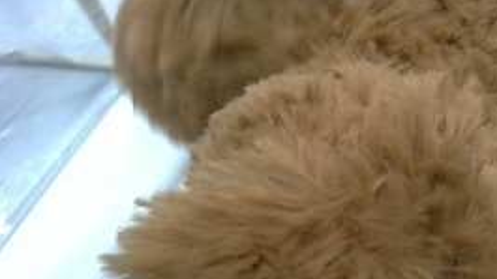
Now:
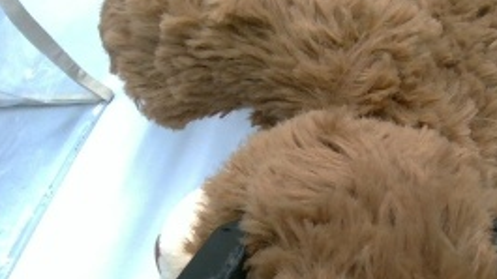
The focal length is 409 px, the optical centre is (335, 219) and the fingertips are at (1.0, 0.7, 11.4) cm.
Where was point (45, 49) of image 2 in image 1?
[86, 6]
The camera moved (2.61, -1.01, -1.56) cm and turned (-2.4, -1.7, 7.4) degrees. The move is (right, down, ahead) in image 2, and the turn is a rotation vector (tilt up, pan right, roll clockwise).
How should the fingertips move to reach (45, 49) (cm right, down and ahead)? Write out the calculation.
In image 1: (86, 6)
Lens distortion: small
Without the rotation = (86, 6) rotated by (2.4, 1.7, -7.4) degrees = (71, 22)
Disparity in y = 22 − 49 = -27 px
Pixels from centre = 22 − 219 = -197 px
Depth = (focal length × move down − pixels from centre × move ahead) ÷ disparity = (409 × (-1.01) − (-197) × (-1.56)) ÷ (-27) = (-413.09 − 307.32) ÷ (-27) = -720.41 ÷ (-27) = 26.7 cm
Right of the camera ≈ -19.2 cm
Down from the camera ≈ -11.3 cm
Offset = (right, down, depth) − fingertips = (-19.2, -11.3, 26.7) − (1.0, 0.7, 11.4) = (-20.2, -12.0, 15.3) cm
Between the fingers? no
